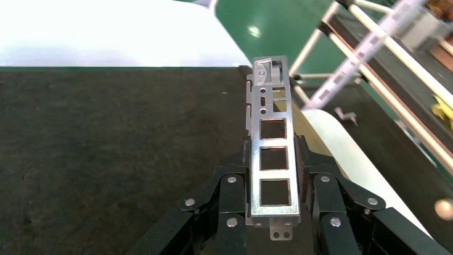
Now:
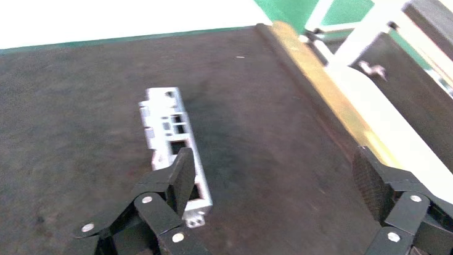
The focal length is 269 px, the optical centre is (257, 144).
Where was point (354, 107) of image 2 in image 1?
[323, 143]
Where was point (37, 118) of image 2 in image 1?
[36, 129]
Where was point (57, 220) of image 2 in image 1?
[43, 222]
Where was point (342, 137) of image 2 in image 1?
hidden
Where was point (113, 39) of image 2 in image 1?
[113, 68]
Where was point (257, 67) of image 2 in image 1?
[239, 103]
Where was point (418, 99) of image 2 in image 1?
[388, 145]
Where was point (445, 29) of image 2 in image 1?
[406, 85]
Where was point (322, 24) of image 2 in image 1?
[301, 72]
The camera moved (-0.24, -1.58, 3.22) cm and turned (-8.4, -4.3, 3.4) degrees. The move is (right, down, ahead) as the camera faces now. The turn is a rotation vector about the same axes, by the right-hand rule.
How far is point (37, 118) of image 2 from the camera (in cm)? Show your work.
Match in image 1: (36, 129)
Lens distortion: small
Corrected for the turn = (36, 129) rotated by (8.4, 4.3, -3.4) degrees = (63, 103)
Parallax in x = 63 − 37 = 26 px
Pixels from centre = 63 − 257 = -194 px
Depth = (focal length × move right − pixels from centre × move ahead) / parallax = (269 × (-0.24) − (-194) × 3.22) / 26 = (-64.56 − (-624.68)) / 26 = 560.12 / 26 = 21.5 cm
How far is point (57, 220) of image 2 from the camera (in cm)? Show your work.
Match in image 1: (43, 222)
Lens distortion: small
Corrected for the turn = (43, 222) rotated by (8.4, 4.3, -3.4) degrees = (84, 189)
Parallax in y = 189 − 220 = -31 px
Pixels from centre = 189 − 144 = 45 px
Depth = (focal length × move down − pixels from centre × move ahead) / parallax = (269 × (-1.58) − 45 × 3.22) / (-31) = (-425.02 − 144.9) / (-31) = -569.92 / (-31) = 18.4 cm
